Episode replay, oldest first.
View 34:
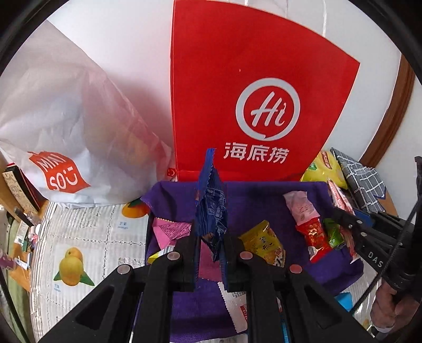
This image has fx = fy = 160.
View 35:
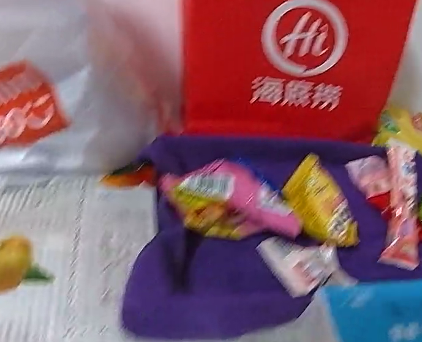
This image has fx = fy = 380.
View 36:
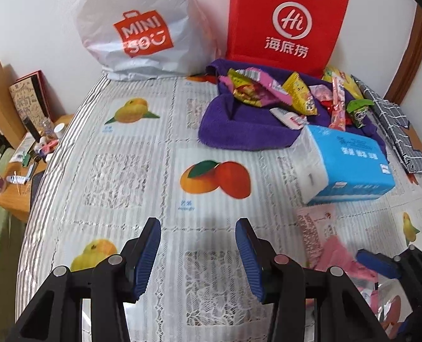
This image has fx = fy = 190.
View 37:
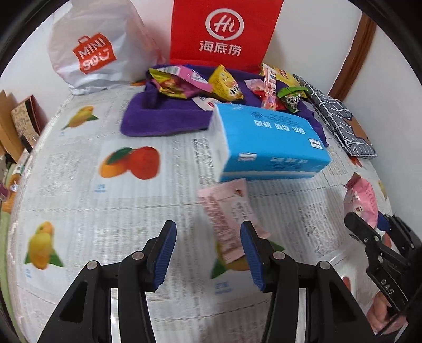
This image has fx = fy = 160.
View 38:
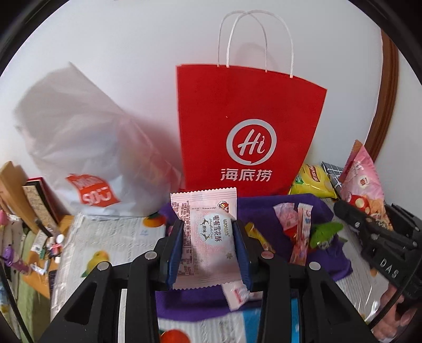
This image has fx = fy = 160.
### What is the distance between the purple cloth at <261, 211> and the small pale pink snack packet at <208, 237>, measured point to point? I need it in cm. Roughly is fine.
25 cm.

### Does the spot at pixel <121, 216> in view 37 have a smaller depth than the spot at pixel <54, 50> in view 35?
Yes.

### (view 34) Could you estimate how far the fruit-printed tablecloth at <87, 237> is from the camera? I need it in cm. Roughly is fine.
19 cm.

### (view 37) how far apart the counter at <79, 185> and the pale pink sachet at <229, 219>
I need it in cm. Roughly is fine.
19 cm.

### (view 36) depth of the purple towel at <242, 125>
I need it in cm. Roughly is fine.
23 cm.

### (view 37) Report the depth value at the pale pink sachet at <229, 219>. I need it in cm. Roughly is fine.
16 cm.

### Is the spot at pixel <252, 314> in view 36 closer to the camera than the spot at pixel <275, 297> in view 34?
No.

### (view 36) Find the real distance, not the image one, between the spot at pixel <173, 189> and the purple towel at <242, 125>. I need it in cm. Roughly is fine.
11 cm.

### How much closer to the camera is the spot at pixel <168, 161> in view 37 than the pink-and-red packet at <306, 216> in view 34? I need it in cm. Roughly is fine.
3 cm.

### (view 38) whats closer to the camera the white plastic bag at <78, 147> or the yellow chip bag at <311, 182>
The white plastic bag.

